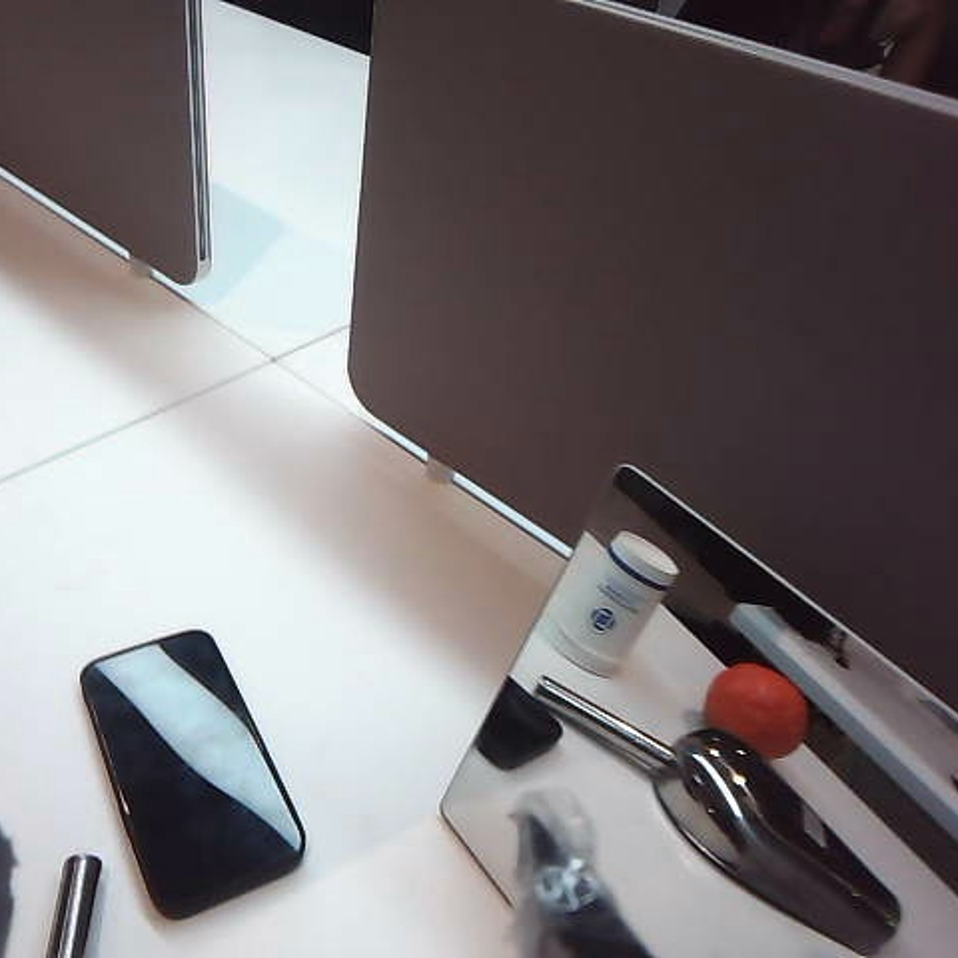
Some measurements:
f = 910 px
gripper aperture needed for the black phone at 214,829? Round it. Close to 8 cm.
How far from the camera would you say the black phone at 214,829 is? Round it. It's about 46 cm away.
